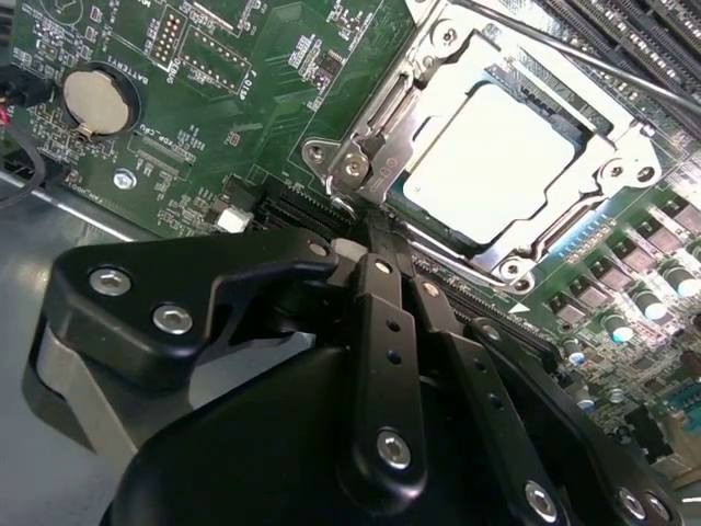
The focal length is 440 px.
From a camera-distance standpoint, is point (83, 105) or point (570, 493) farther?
point (83, 105)

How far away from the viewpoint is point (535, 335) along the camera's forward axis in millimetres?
184

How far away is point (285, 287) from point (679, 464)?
0.198 metres

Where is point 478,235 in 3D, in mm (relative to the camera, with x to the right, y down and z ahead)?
(45, -9, 150)

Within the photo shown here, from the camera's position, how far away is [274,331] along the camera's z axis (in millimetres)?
107

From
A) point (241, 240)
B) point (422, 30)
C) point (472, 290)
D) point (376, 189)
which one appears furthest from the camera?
point (472, 290)

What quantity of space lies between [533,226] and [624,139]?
0.037m

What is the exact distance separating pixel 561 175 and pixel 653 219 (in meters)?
0.043

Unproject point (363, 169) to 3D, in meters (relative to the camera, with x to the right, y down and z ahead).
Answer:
(0.005, -0.030, 0.141)

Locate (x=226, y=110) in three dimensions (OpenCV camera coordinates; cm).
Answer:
(-3.9, -4.8, 13.9)

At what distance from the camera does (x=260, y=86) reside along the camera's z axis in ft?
0.440

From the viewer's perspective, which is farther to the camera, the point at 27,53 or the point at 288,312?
the point at 27,53

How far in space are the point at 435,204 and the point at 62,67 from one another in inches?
4.94

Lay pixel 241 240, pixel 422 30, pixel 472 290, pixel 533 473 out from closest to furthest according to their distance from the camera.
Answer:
pixel 533 473 → pixel 241 240 → pixel 422 30 → pixel 472 290

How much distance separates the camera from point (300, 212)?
153 millimetres

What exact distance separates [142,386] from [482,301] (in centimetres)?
13.8

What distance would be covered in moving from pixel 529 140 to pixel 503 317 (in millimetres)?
77

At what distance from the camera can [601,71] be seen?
0.125 m

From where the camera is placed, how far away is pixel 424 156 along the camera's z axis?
0.136m

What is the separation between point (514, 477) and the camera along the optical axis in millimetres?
67

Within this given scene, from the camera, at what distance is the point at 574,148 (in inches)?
5.24

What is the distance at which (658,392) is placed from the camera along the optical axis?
199 millimetres

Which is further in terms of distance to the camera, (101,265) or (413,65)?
(413,65)
